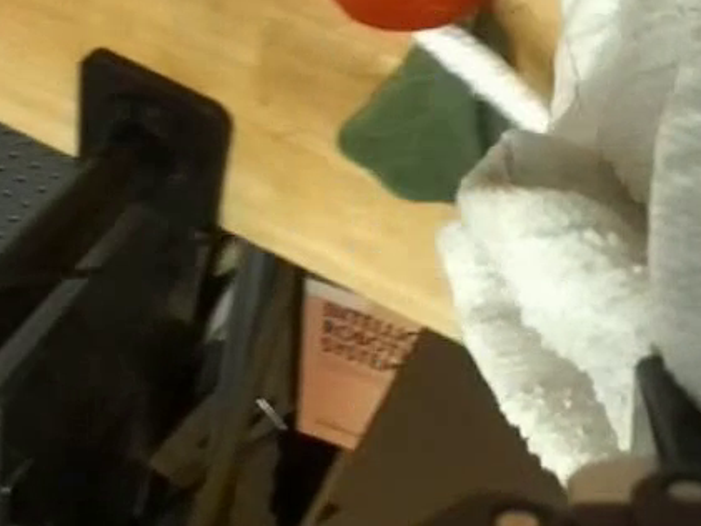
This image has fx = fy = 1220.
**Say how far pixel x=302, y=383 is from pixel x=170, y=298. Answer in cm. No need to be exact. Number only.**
74

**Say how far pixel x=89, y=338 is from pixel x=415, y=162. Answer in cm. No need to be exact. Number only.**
112

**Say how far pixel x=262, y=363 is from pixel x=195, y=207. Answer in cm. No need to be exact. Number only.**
132

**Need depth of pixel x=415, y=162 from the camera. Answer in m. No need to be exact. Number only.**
0.49

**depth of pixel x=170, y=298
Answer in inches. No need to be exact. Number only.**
78

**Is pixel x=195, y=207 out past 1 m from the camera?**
no

